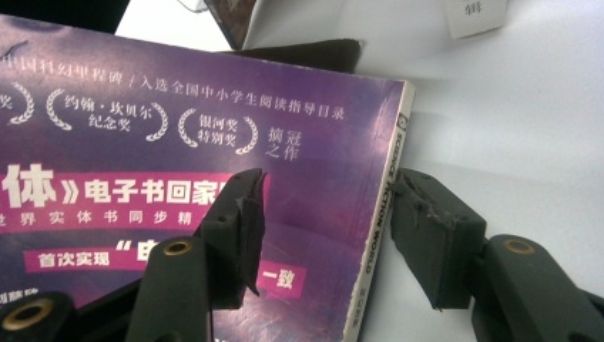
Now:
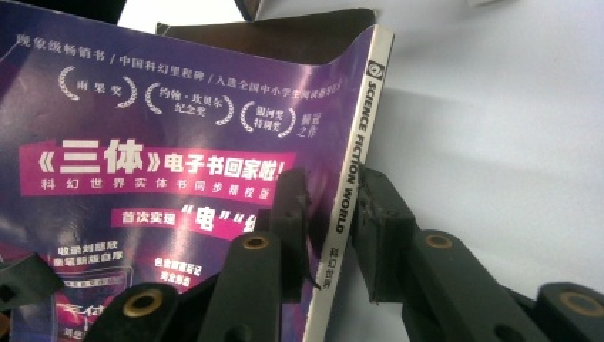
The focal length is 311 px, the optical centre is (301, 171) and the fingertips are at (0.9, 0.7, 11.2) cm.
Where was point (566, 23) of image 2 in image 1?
[546, 56]
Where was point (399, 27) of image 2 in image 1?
[383, 56]
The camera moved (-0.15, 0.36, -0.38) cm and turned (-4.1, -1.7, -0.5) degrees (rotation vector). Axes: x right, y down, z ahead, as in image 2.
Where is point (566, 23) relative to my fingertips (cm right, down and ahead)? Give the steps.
In image 1: (546, 56)
Lens distortion: small
Corrected for the turn = (546, 56) rotated by (4.1, 1.7, 0.5) degrees = (570, 29)
Parallax in y = 29 − 23 = 6 px, too small to triangulate
Estimated depth ≈ 9.4 cm
Right of the camera = (x − centre x) × depth / focal length = (566 − 301) × 9.4 / 311 = 8.0 cm
Down from the camera = (y − centre y) × depth / focal length = (23 − 171) × 9.4 / 311 = -4.5 cm
From the fingertips = (right, down, depth) − fingertips = (8.0, -4.5, 9.4) − (0.9, 0.7, 11.2) = (7.1, -5.2, -1.8) cm
If I closed now, would that point be between the fingertips? no
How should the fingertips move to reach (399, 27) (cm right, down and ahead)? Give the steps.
In image 1: (383, 56)
Lens distortion: small
Corrected for the turn = (383, 56) rotated by (4.1, 1.7, 0.5) degrees = (397, 30)
Parallax in y = 30 − 27 = 3 px, too small to triangulate
Estimated depth ≈ 12.9 cm
Right of the camera = (x − centre x) × depth / focal length = (399 − 301) × 12.9 / 311 = 4.1 cm
Down from the camera = (y − centre y) × depth / focal length = (27 − 171) × 12.9 / 311 = -6.0 cm
From the fingertips = (right, down, depth) − fingertips = (4.1, -6.0, 12.9) − (0.9, 0.7, 11.2) = (3.2, -6.7, 1.7) cm
If I closed now, would that point be between the fingertips? no
